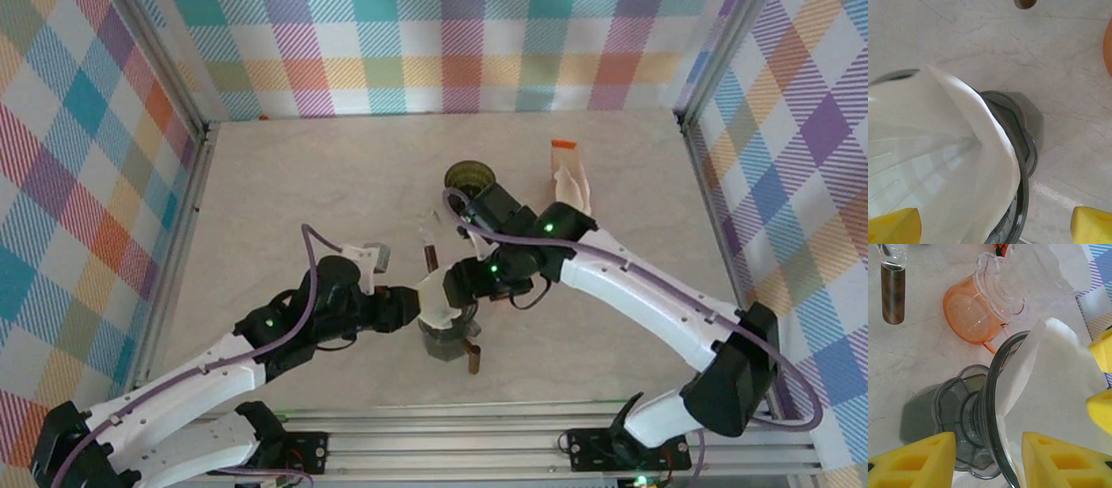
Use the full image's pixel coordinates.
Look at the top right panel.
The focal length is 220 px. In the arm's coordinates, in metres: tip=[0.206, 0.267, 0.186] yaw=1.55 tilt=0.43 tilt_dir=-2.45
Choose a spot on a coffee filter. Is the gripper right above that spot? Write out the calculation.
Coffee filter: at (925, 163)
Spot straight below the gripper: (1036, 145)
Gap right in the image ≈ -0.061 m
Gap up in the image ≈ 0.009 m (measured parallel to the ground, though from here the point appears below the landing spot)
Image right, in the arm's axes = (cos(yaw), sin(yaw)) = (cos(1.55), sin(1.55)) = (0.021, 1.000)
Image up, in the arm's axes = (-sin(yaw), cos(yaw)) = (-1.000, 0.021)
Move = gap right · image right + gap up · image up = -0.061 · (0.021, 1.000) + 0.009 · (-1.000, 0.021) = (-0.010, -0.061) m
Goal = tip + move = (0.206, 0.267) + (-0.010, -0.061) = (0.196, 0.206) m
Length of the move = √((-0.010)² + (-0.061)²) = 0.062 m
Lined up (within 0.02 m)? 0.062 ≥ 0.02, so no
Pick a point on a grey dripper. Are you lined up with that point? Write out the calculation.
Grey dripper: at (1024, 129)
Spot straight below the gripper: (1036, 145)
Gap right in the image ≈ 0.000 m
Gap up in the image ≈ 0.029 m
Image right, in the arm's axes = (cos(yaw), sin(yaw)) = (cos(1.55), sin(1.55)) = (0.021, 1.000)
Image up, in the arm's axes = (-sin(yaw), cos(yaw)) = (-1.000, 0.021)
Move = gap right · image right + gap up · image up = 0.000 · (0.021, 1.000) + 0.029 · (-1.000, 0.021) = (-0.029, 0.001) m
Goal = tip + move = (0.206, 0.267) + (-0.029, 0.001) = (0.177, 0.268) m
Length of the move = √((-0.029)² + 0.001²) = 0.029 m
Lined up (within 0.02 m)? 0.029 ≥ 0.02, so no
